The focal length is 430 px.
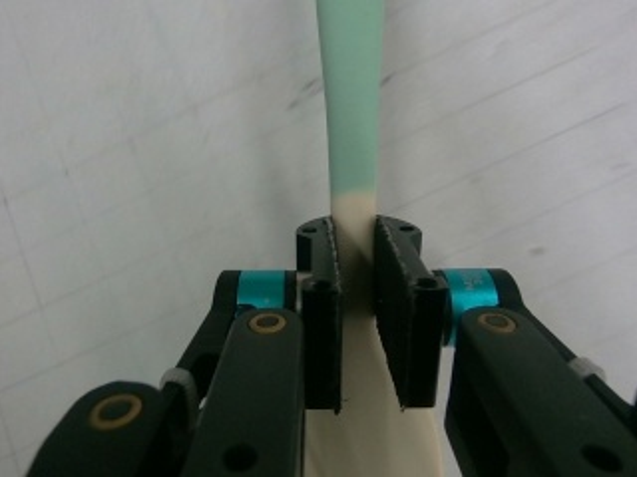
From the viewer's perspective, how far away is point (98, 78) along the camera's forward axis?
5.66 inches

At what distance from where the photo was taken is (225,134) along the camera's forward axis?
137 mm

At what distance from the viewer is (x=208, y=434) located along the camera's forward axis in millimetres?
46

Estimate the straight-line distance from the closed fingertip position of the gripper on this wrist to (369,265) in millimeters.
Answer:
12

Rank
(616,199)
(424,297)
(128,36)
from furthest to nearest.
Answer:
(128,36)
(616,199)
(424,297)

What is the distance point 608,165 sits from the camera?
12.5 cm

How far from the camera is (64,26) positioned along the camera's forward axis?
0.484 feet

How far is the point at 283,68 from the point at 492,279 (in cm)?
9.7

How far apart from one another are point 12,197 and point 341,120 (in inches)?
4.56

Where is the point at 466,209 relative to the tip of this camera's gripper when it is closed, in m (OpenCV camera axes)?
(0.037, -0.015, 0.015)

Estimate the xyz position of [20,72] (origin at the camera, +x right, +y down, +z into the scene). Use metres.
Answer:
(-0.103, -0.058, 0.147)

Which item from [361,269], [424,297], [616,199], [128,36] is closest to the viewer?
[424,297]

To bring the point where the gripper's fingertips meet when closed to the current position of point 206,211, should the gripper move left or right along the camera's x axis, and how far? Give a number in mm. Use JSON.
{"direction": "left", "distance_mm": 42}

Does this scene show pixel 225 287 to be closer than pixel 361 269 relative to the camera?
Yes

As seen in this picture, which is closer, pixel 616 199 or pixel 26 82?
pixel 616 199

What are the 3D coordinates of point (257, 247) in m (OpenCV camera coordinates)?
(-0.018, 0.003, 0.131)

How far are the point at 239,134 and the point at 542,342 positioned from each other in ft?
0.346

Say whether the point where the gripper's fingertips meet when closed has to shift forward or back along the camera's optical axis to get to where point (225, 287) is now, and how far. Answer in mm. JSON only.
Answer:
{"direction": "back", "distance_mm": 31}

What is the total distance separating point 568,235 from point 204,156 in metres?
0.111

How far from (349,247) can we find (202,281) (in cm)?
5.3

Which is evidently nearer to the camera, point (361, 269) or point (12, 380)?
point (361, 269)

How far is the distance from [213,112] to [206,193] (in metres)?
0.027

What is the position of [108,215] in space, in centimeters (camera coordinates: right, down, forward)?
(-6.7, -0.7, 13.7)

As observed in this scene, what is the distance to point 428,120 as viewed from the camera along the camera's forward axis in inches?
5.18

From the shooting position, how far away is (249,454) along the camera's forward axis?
4.5 cm

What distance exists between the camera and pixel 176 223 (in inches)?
5.30

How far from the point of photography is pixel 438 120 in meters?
0.131
